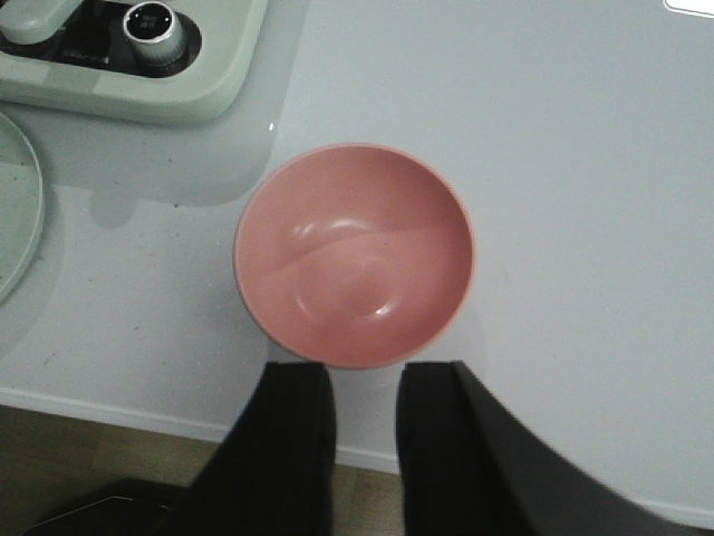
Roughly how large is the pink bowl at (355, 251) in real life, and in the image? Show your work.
Real size ≈ 13.3 cm
Opposite edges: (234, 255), (474, 255)
Size in pixels = 474 - 234 = 240 px
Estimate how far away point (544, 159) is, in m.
0.393
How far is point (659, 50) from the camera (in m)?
0.426
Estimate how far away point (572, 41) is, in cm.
42.8
